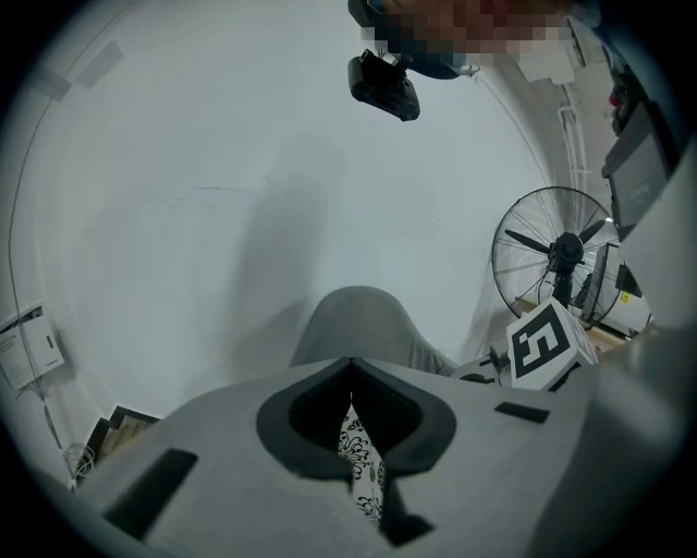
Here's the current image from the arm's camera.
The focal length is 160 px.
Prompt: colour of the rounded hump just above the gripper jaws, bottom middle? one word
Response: Grey

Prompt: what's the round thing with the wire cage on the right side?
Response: An electric fan

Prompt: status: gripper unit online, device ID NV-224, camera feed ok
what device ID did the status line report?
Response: The reported device ID is NV-224.

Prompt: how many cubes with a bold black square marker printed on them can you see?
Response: There is one cube with a black square marker.

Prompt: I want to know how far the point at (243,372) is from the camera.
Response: about 17.2 in

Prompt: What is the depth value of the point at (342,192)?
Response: about 16.8 in

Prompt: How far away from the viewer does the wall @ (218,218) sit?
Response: about 13.0 in

